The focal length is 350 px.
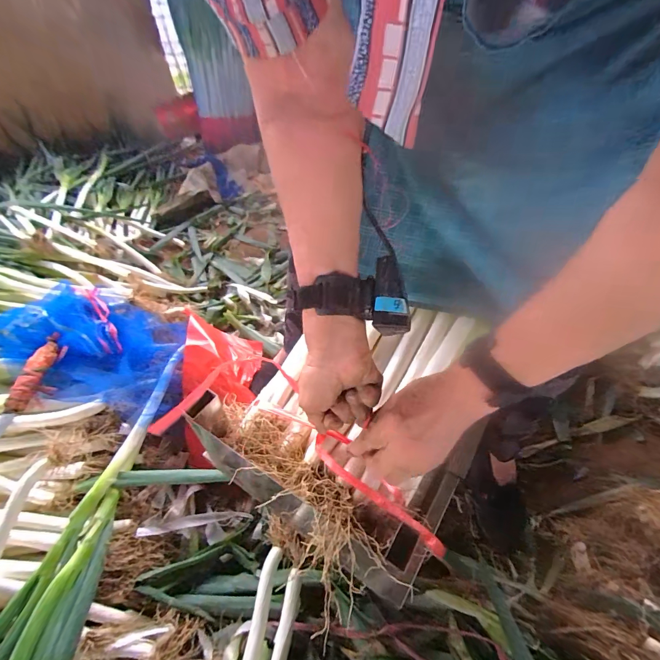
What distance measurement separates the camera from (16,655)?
413mm

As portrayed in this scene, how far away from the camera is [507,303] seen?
39.7 centimetres

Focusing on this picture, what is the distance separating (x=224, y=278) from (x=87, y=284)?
0.398 meters

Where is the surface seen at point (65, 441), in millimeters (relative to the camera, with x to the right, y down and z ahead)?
(-437, 186, 556)

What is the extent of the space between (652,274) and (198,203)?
4.967 feet

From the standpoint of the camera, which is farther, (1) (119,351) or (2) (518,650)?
(1) (119,351)

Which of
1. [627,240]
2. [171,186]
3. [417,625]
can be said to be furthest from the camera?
[171,186]

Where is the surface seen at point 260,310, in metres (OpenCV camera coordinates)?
(-0.210, -0.051, 1.051)

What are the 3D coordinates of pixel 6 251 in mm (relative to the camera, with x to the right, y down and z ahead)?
(-1039, -246, 1121)

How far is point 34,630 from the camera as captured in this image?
43.1 cm

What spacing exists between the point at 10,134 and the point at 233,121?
3.506ft

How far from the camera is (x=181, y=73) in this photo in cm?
191.0

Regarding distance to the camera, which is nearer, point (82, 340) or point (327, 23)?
point (327, 23)

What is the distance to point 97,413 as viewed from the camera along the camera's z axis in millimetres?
655

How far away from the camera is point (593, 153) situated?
343 mm

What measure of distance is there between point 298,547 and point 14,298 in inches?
41.81

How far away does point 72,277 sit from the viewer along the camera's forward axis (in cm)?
102.8

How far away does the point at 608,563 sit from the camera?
56.4 cm

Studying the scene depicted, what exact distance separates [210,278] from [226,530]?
776 mm

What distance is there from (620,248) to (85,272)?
125.3cm

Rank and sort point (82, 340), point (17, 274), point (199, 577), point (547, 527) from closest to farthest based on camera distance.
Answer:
point (199, 577)
point (547, 527)
point (82, 340)
point (17, 274)

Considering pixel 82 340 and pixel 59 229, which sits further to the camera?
pixel 59 229

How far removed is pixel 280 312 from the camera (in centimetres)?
104.5
